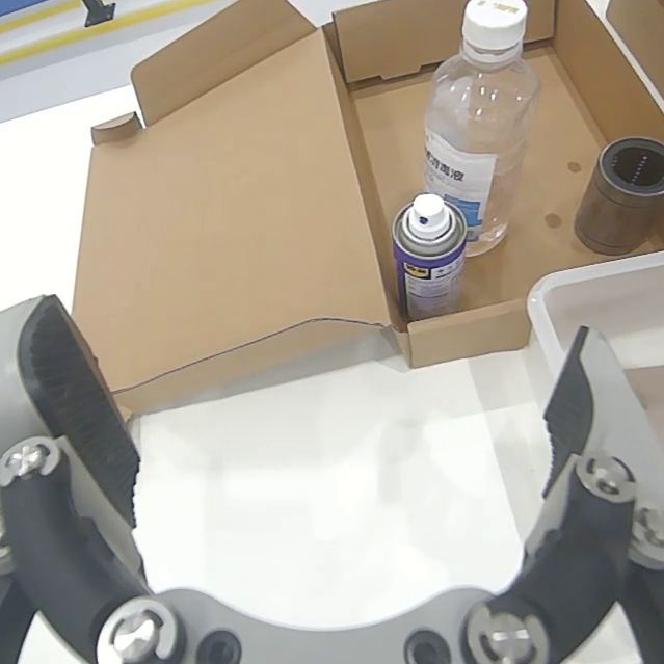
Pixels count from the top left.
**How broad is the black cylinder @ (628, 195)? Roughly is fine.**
about 2 inches

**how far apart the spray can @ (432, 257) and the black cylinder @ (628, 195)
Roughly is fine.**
about 5 inches

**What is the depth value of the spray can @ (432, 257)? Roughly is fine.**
about 11 inches

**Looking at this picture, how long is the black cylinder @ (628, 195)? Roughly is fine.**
about 3 inches

